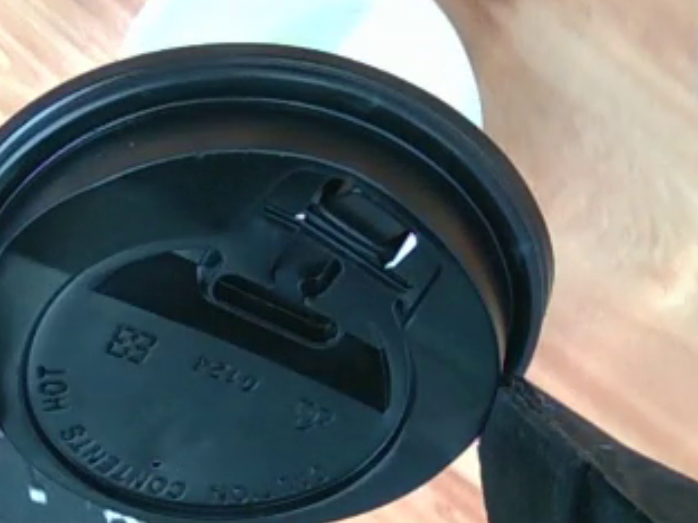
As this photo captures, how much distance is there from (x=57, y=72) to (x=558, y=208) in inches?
7.19

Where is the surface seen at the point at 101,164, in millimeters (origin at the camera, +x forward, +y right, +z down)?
(123, -32, -13)

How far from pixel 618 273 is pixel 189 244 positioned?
23.6cm

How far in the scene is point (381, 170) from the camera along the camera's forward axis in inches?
4.88

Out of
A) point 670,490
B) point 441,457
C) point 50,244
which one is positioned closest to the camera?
point 670,490

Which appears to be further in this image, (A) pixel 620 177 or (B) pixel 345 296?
(A) pixel 620 177

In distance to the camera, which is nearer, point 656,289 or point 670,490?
point 670,490

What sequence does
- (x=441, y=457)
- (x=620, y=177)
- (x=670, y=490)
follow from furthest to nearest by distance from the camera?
(x=620, y=177) → (x=441, y=457) → (x=670, y=490)

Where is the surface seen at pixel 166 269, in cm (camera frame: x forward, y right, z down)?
(12.7, -2.4, 0.1)

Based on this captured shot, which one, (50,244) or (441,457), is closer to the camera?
(50,244)

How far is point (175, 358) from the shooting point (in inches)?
5.25

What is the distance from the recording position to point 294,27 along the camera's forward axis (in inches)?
9.02

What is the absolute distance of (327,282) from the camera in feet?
0.422

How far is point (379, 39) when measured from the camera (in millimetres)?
231

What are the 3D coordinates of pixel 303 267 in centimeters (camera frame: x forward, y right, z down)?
(12.7, -0.6, 0.1)

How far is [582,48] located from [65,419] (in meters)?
0.232

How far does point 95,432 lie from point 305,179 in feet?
0.166

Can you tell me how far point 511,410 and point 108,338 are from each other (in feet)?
0.181

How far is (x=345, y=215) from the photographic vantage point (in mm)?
124

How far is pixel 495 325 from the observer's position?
131 mm

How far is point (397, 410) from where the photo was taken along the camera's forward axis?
139mm

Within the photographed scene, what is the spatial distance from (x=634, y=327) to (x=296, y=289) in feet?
0.763

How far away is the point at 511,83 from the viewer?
0.321 meters
